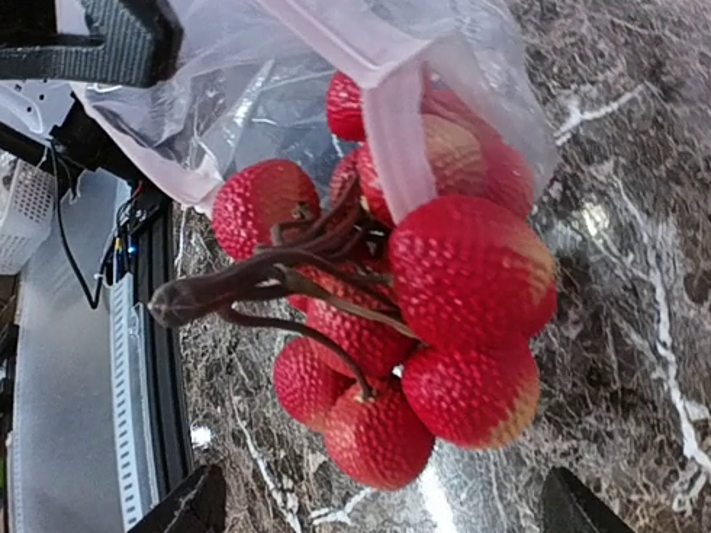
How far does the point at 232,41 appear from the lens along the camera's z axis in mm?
104

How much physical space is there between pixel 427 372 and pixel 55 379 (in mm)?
654

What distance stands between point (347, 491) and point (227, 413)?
0.416 feet

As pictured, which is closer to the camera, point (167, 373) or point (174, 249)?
point (167, 373)

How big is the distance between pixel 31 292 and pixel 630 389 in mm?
913

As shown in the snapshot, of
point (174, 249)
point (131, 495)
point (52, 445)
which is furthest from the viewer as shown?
point (52, 445)

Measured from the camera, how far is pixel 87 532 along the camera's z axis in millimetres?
438

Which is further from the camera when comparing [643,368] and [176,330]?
[176,330]

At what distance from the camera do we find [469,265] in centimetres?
10.3

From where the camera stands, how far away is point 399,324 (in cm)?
11.9

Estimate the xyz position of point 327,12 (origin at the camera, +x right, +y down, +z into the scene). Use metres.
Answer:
(-0.006, -0.051, 0.091)

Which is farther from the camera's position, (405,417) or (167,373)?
(167,373)

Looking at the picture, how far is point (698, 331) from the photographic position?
0.631ft

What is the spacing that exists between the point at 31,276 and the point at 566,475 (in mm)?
972

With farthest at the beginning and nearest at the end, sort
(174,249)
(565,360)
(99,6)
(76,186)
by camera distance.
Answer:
(76,186)
(174,249)
(565,360)
(99,6)

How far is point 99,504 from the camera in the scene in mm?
436

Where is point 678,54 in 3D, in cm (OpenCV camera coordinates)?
(19.2, -12.5, 23.4)

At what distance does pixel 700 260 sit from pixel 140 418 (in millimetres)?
461

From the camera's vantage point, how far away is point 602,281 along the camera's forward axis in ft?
0.755

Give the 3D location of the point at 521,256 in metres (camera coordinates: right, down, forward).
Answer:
(0.036, -0.002, 0.104)

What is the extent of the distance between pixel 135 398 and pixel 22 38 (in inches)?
16.25

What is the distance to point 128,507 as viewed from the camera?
40.4 centimetres

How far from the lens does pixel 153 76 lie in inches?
3.83
